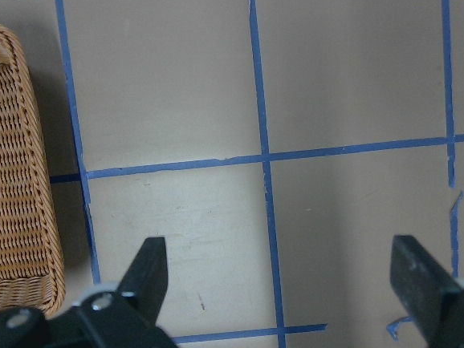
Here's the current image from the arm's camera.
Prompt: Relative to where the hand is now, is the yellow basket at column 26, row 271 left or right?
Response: To line up with the yellow basket at column 26, row 271, the gripper must shift left.

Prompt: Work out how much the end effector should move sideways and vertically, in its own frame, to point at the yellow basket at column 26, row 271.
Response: The in-plane displacement from the gripper axis to the yellow basket at column 26, row 271 amounts to 30.3 cm left and 17.1 cm down.

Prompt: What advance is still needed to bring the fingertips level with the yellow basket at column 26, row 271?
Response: The forward offset of the yellow basket at column 26, row 271 from the gripper's fingertips along the gripper's pointing direction is 27.7 cm.

